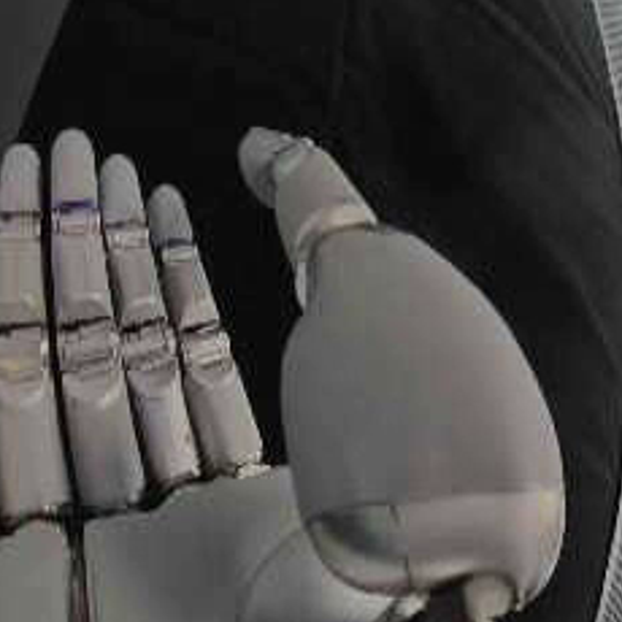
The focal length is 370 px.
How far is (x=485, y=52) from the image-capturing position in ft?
2.901

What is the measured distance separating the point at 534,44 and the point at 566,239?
557 millimetres

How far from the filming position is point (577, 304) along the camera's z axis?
101.7 centimetres

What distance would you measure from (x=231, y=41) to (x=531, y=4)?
1237mm

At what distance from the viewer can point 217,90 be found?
20.28 inches

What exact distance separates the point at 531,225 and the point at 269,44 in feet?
2.628

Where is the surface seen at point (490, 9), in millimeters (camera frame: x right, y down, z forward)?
(598, -742, 924)

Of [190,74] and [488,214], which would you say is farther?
[488,214]

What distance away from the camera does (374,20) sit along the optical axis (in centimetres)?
68.4

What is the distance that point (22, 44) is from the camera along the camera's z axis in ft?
0.629

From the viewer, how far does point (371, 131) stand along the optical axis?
67.4cm

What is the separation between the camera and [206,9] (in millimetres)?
511

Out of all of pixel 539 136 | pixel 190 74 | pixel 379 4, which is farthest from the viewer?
pixel 539 136

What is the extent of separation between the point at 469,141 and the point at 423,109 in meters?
0.158

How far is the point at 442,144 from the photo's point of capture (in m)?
0.771

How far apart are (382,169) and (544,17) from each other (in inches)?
43.36

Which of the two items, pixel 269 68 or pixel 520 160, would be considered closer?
pixel 269 68

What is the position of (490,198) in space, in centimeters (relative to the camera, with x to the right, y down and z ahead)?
(45.8, -21.5, 84.4)

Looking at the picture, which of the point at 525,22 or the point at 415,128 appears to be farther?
the point at 525,22

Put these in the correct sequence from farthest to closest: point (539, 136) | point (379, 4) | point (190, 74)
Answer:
point (539, 136) > point (379, 4) > point (190, 74)

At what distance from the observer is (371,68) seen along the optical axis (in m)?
0.676

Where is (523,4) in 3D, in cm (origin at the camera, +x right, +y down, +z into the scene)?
(80.7, -85.9, 101.6)

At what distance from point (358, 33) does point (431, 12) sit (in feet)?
0.974
